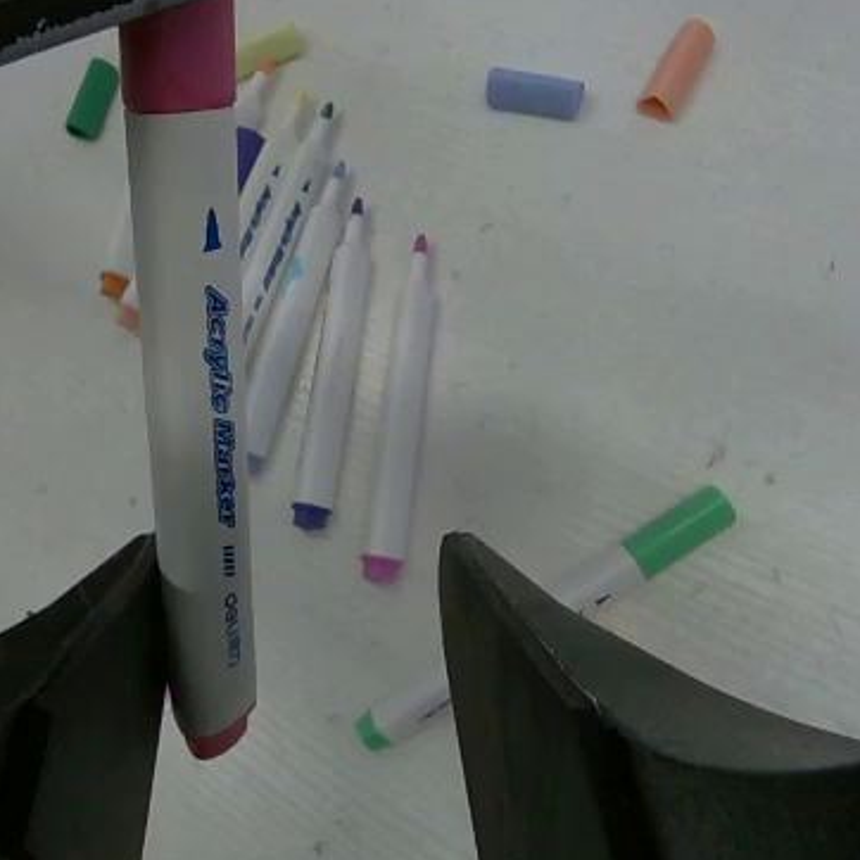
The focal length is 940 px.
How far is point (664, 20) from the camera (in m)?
0.306
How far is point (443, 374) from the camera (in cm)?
29.7
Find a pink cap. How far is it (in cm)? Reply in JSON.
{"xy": [181, 48], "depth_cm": 9.6}
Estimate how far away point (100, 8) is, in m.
0.079
